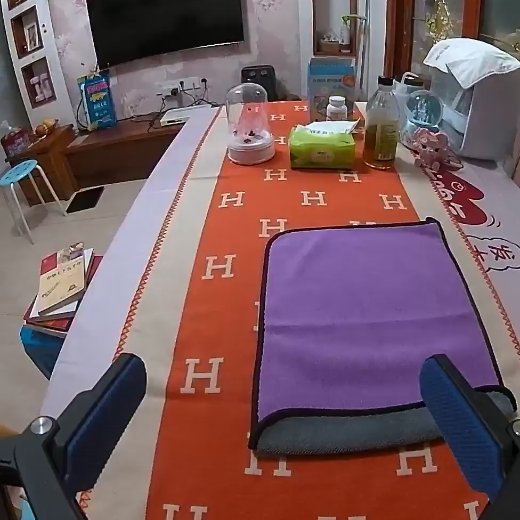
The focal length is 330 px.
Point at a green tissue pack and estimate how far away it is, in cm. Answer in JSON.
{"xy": [327, 147], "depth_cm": 63.0}
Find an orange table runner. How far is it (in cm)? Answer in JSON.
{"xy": [211, 508], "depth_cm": 24.6}
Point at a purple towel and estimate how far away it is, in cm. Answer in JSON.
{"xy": [359, 303], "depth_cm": 41.3}
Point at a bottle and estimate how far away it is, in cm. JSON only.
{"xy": [383, 111], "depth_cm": 57.9}
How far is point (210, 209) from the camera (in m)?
0.585
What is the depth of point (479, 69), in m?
0.526
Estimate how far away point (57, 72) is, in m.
1.773
